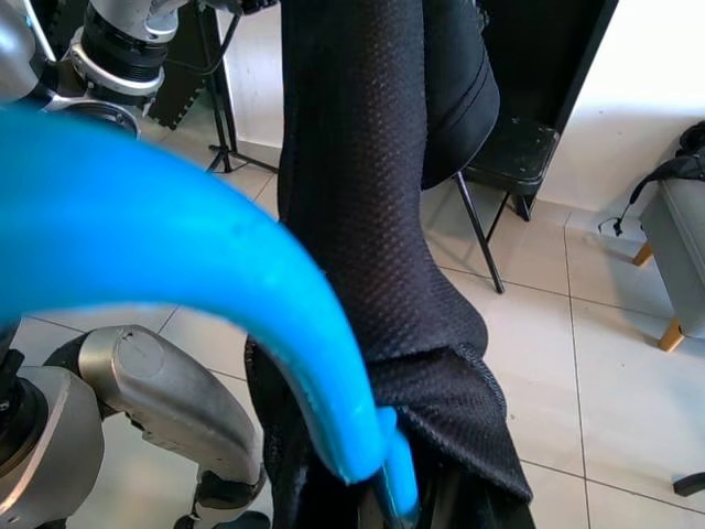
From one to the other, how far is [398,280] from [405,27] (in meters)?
0.05

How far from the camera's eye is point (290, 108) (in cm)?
10.2

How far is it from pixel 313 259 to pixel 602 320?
140.7 cm

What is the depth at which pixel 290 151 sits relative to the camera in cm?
10.2

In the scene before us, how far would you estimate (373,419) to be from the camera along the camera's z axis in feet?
0.24

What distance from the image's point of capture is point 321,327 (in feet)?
0.20

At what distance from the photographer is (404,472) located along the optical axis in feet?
0.24

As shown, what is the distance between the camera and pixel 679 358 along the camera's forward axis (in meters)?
1.19

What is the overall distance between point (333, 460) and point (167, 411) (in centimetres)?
48.7

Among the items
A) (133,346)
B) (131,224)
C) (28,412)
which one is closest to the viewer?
(131,224)

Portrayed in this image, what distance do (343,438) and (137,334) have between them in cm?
48.2

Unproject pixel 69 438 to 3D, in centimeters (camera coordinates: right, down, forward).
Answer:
(-23.2, 14.6, 36.9)

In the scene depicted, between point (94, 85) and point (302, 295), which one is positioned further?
point (94, 85)

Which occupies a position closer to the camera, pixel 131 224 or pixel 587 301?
pixel 131 224

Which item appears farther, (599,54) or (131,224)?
(599,54)

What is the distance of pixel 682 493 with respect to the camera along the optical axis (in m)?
0.97

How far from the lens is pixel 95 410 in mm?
412

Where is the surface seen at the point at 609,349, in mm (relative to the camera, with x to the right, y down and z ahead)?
(693, 242, 1206)

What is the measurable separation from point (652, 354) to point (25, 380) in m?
1.37

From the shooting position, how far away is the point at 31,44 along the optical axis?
337 millimetres

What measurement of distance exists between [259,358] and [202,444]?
1.697 ft

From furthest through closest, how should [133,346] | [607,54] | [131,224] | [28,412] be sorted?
[607,54] > [133,346] > [28,412] > [131,224]

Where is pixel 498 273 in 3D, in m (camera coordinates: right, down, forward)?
(0.457, 0.044, 1.402)
